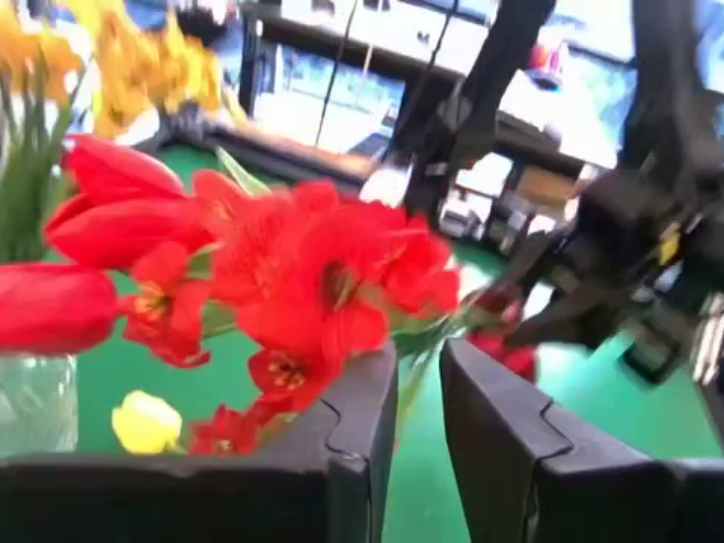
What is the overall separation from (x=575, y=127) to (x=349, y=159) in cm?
58.9

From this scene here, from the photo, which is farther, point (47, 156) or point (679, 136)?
point (679, 136)

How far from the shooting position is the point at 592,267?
1.124ft

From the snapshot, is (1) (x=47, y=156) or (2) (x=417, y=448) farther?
(2) (x=417, y=448)

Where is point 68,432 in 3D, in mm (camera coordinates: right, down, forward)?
(-182, 100, 303)

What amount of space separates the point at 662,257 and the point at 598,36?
2.64 metres

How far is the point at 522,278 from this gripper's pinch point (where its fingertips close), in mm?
263

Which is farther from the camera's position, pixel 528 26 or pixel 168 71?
pixel 528 26

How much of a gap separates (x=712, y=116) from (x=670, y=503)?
414 mm

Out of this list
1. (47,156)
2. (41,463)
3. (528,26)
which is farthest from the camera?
(528,26)

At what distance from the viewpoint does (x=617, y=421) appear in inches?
18.27

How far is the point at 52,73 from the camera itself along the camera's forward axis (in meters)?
0.21

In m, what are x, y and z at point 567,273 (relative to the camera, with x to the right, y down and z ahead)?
(0.151, 0.002, 0.354)

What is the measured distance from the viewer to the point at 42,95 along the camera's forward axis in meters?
0.22

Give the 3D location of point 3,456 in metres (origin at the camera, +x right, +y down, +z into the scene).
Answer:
(-0.195, 0.101, 0.267)

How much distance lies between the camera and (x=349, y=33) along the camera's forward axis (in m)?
0.94

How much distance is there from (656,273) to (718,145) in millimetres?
105

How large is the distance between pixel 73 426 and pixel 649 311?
38.1 centimetres

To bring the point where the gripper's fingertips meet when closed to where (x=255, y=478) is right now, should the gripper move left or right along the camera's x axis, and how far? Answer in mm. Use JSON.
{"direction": "left", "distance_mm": 20}

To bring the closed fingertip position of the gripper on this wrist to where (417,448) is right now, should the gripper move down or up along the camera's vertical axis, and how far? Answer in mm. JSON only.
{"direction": "down", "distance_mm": 121}

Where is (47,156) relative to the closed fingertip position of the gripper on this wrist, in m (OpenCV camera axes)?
(-0.159, -0.074, 0.120)

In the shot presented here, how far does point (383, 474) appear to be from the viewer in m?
0.08

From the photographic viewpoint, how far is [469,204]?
70.2 cm

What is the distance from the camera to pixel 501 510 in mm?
66

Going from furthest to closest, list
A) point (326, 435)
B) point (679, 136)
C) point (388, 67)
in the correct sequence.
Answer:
point (388, 67) → point (679, 136) → point (326, 435)

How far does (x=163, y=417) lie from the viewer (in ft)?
1.08

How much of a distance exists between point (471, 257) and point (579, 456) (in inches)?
24.02
